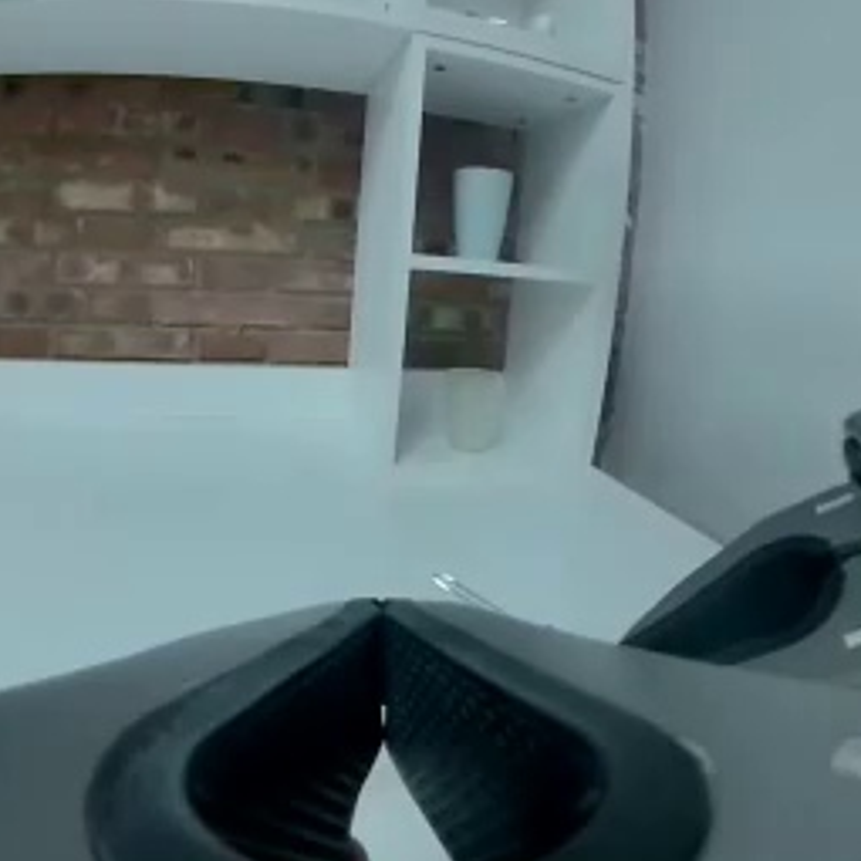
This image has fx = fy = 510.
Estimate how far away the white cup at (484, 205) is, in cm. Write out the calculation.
Actual span ≈ 12.1 cm
Edges: (484, 167), (484, 258)
Apparent span = 258 − 167 = 91 px
Distance = focal length × actual span ÷ apparent span = 510 × 12.1 ÷ 91 = 67.8 cm
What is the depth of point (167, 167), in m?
0.741
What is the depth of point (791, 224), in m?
0.668
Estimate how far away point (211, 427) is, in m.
0.698
